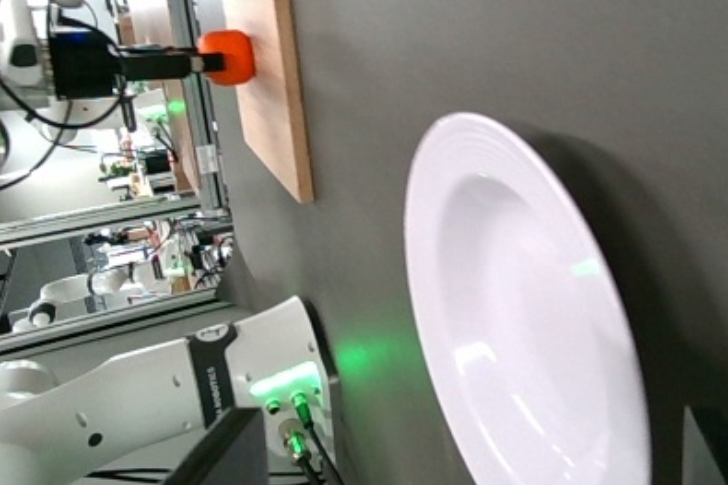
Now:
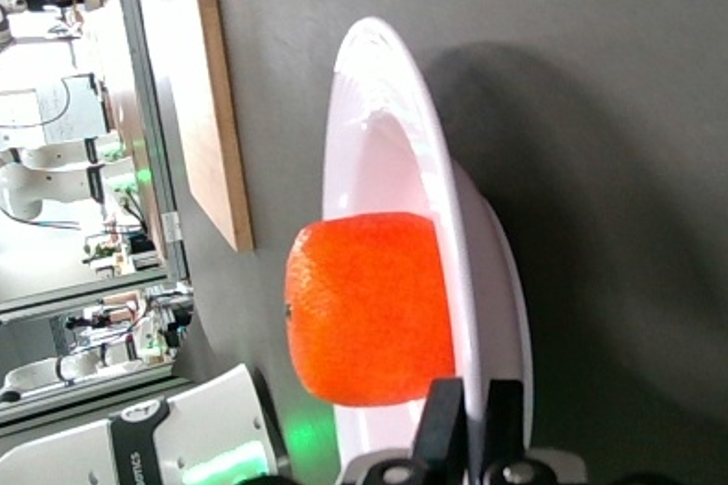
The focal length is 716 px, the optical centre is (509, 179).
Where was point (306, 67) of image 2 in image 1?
[385, 68]
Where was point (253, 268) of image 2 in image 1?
[310, 215]
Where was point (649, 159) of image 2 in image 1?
[659, 201]
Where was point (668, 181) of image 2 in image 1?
[669, 217]
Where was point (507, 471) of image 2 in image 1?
on the gripper
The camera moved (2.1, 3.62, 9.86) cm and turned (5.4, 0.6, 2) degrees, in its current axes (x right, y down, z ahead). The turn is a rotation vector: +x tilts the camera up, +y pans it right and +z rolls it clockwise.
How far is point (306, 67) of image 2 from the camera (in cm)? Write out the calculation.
In image 1: (385, 68)
Lens distortion: small
With the camera's turn undone = (385, 68) rotated by (-5.4, -0.6, -2) degrees = (376, 141)
Disparity in y = 141 - 67 = 74 px
Pixels from centre = 141 - 179 = -38 px
Depth = (focal length · move down - pixels from centre · move ahead) / disparity = (716 · 3.62 - (-38) · 9.86) / 74 = (2591.92 - (-374.68)) / 74 = 2966.6 / 74 = 40.1 cm
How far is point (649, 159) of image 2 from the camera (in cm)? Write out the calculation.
In image 1: (659, 201)
Lens distortion: small
With the camera's turn undone = (659, 201) rotated by (-5.4, -0.6, -2) degrees = (654, 264)
Disparity in y = 264 - 159 = 105 px
Pixels from centre = 264 - 179 = 85 px
Depth = (focal length · move down - pixels from centre · move ahead) / disparity = (716 · 3.62 - 85 · 9.86) / 105 = (2591.92 - 838.1) / 105 = 1753.82 / 105 = 16.7 cm
